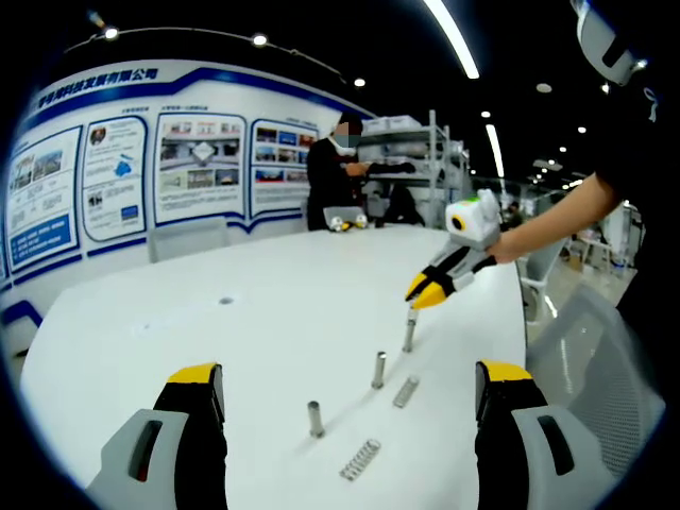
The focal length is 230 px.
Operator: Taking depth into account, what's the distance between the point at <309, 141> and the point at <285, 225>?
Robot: 1117 millimeters
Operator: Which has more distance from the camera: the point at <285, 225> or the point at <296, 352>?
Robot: the point at <285, 225>
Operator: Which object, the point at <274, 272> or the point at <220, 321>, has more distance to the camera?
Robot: the point at <274, 272>
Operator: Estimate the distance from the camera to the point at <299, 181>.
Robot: 2580 millimeters
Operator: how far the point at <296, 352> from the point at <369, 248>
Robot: 736 millimeters
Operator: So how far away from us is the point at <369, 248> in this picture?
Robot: 1016 millimeters
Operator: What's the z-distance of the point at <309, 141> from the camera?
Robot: 2540 millimeters
